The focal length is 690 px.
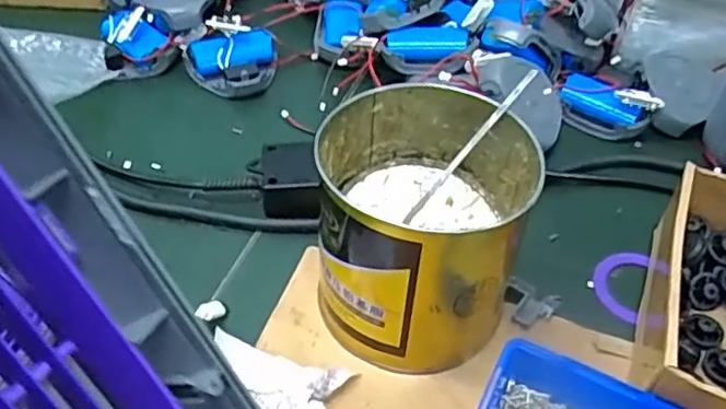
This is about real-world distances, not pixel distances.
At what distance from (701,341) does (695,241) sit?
6.5 centimetres

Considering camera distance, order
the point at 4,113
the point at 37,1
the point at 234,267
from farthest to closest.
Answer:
the point at 37,1 > the point at 234,267 > the point at 4,113

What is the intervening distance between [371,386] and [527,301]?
11.9 centimetres

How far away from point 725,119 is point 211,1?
0.45m

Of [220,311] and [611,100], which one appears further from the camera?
[611,100]

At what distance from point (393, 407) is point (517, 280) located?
0.407ft

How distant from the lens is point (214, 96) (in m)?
0.58

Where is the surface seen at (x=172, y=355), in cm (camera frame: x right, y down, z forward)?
(-4.7, 3.7, 17.1)

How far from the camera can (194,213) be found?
19.46 inches

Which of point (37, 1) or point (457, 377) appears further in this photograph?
point (37, 1)

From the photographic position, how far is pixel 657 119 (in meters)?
0.56

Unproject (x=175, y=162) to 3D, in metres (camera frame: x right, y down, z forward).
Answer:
(-0.144, -0.032, 0.533)

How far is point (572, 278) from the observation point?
1.554ft

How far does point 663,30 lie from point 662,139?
103 millimetres

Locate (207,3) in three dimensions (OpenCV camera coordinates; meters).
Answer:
(-0.144, -0.185, 0.640)

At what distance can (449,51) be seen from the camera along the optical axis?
1.863 ft

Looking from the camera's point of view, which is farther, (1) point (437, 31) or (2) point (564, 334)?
(1) point (437, 31)

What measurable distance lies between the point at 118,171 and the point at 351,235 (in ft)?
0.73

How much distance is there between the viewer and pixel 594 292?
46.6 cm

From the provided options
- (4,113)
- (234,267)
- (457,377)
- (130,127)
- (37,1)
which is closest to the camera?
(4,113)

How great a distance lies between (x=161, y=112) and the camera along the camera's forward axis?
1.879 feet

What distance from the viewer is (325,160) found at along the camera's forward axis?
398 mm

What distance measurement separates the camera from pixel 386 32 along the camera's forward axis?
0.58 m
